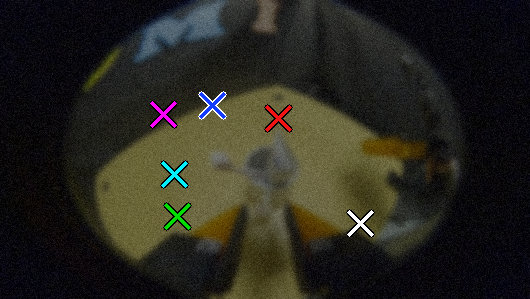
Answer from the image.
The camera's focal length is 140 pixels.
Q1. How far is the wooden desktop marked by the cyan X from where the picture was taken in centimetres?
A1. 29.0 centimeters.

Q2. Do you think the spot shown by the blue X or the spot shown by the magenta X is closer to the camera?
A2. The spot shown by the magenta X.

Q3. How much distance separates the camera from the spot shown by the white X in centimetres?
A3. 20.6 centimeters.

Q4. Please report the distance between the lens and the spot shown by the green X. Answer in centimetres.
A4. 21.4 centimeters.

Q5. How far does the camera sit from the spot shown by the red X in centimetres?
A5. 47.0 centimeters.

